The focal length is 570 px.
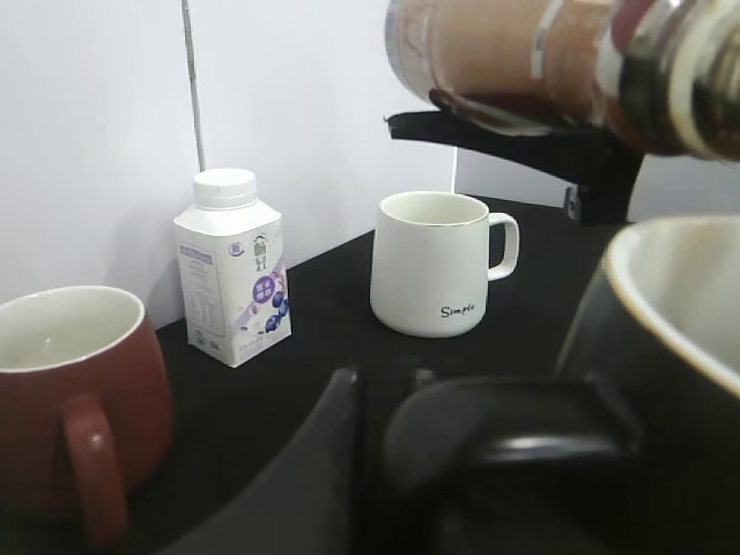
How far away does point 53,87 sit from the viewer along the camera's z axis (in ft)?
1.080

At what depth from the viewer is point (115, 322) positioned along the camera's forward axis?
29.1 cm

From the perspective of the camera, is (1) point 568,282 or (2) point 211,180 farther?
(1) point 568,282

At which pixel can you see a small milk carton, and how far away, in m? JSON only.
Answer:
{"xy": [231, 272], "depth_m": 0.358}

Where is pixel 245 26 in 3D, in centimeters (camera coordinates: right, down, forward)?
(-9.3, -17.4, 42.8)

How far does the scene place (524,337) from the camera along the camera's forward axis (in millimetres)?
418

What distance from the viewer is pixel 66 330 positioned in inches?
11.59

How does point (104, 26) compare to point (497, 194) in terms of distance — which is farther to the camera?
point (497, 194)

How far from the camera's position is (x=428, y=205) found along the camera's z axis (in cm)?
46.3

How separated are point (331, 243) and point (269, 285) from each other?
0.194 m

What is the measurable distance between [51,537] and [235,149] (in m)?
0.287

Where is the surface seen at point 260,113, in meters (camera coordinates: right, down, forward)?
(-0.088, -0.116, 0.459)

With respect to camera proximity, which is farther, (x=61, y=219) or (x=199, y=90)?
(x=199, y=90)

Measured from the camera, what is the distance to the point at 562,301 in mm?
473

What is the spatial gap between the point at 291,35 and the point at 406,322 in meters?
0.251

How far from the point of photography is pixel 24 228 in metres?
0.334

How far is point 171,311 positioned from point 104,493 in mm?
222

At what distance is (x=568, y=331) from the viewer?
427 millimetres

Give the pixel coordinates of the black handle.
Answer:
[510,434]
